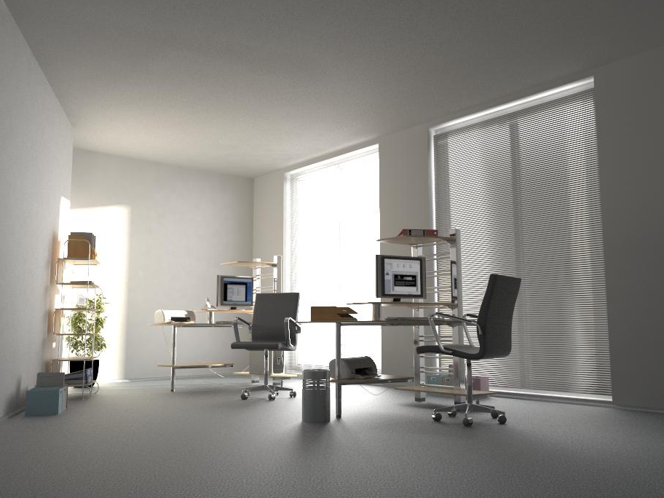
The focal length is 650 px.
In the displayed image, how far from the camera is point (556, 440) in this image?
389 centimetres

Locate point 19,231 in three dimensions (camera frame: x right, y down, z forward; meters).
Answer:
(-2.51, -0.14, 5.21)

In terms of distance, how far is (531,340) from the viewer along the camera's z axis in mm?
6156

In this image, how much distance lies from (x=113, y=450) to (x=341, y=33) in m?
3.44

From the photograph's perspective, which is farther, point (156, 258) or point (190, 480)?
point (156, 258)

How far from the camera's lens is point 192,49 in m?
5.39

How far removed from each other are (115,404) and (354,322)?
245 centimetres

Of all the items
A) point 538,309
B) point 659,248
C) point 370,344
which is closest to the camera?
point 659,248

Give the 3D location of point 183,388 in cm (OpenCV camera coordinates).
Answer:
(-170, 159, 741)

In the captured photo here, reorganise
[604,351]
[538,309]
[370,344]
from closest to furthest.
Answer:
[604,351] → [538,309] → [370,344]

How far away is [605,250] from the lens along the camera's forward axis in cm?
559

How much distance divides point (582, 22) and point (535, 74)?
1020 mm

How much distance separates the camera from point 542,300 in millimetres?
6110

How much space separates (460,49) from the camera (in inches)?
212

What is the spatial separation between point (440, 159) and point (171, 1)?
3.61m

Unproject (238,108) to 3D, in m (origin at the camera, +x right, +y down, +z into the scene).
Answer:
(-0.99, -1.49, 6.84)

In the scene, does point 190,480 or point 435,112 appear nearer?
point 190,480

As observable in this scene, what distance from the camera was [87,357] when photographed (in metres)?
6.68

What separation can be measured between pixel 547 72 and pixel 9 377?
5.25 m

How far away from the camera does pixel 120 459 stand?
11.1 feet

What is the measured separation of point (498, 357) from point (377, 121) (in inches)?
137

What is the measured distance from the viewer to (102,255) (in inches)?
332

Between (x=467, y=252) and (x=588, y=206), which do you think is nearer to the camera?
(x=588, y=206)
